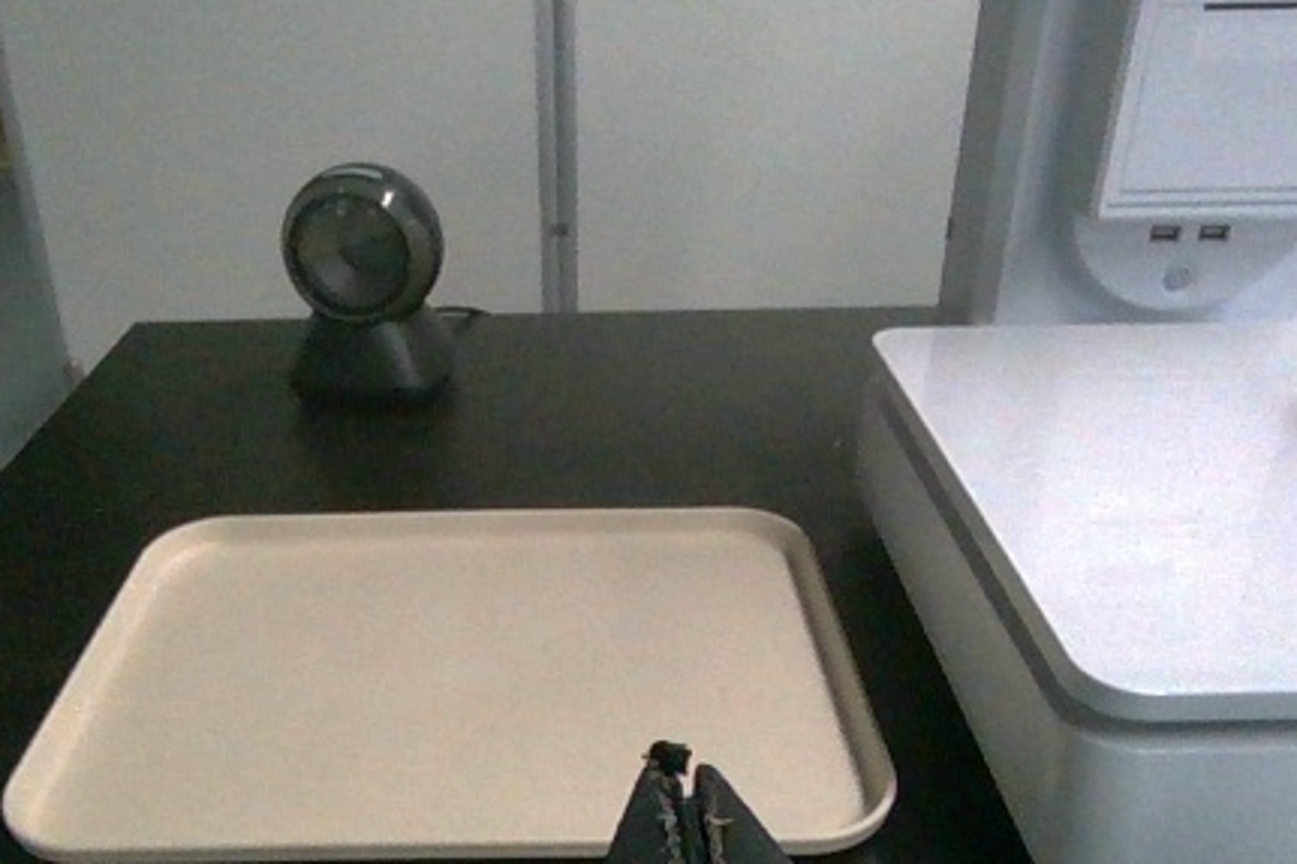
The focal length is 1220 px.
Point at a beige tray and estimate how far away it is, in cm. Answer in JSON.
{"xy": [401, 684], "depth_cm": 47.8}
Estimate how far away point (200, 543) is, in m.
0.570
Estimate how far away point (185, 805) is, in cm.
41.9
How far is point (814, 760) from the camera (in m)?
0.429
